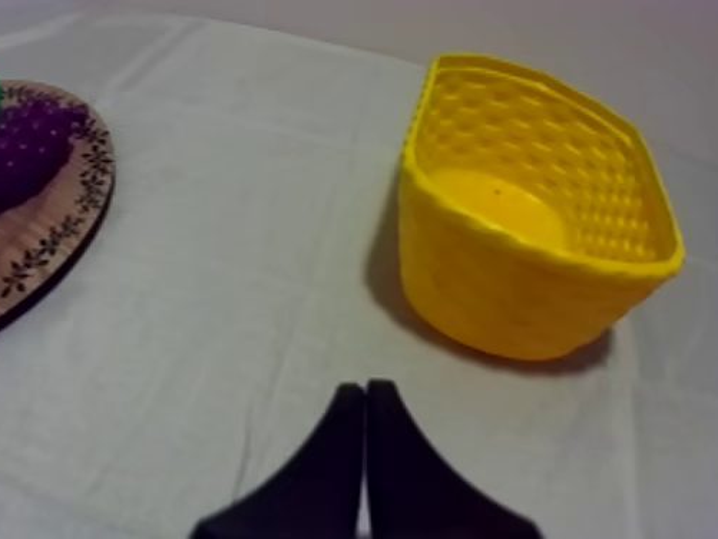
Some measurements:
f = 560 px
Compared with the spot at 377,199, is the spot at 707,174 farther from the camera?
Yes

Compared with the spot at 65,482, is the spot at 495,280 farther from the camera?
Yes

Compared with the spot at 667,247, is the spot at 102,436 farther from the camera?
No

